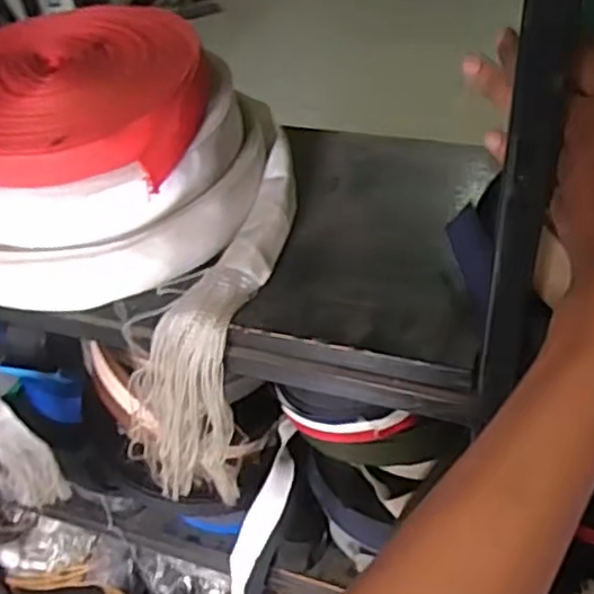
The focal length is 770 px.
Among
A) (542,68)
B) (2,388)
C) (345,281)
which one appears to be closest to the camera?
(542,68)

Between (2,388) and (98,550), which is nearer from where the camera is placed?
(2,388)

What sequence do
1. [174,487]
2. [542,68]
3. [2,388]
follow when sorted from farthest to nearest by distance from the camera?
1. [2,388]
2. [174,487]
3. [542,68]

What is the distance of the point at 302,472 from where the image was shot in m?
0.605

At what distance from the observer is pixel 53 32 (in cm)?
52.6

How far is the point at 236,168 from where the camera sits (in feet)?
1.669

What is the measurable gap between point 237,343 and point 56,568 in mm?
504

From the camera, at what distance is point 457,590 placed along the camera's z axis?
0.250m

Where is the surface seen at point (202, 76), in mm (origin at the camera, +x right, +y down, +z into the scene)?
(-60, -139, 487)

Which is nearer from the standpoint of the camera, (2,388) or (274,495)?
(274,495)

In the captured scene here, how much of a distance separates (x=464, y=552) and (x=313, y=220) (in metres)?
0.307

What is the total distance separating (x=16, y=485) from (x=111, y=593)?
0.730ft

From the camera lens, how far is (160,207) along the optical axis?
452 millimetres

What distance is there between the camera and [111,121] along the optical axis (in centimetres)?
44.6

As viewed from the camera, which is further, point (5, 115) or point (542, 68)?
point (5, 115)

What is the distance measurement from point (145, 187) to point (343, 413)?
0.608 feet

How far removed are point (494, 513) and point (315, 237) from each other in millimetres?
285

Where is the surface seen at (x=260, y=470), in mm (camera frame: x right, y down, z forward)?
(-29, 139, 606)

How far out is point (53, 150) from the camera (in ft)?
1.402

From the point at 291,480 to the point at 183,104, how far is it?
1.003 feet

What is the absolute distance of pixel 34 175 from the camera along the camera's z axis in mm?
431

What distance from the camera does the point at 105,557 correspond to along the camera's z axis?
0.818 m

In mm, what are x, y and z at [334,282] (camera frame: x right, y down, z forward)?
(23, -9, 478)
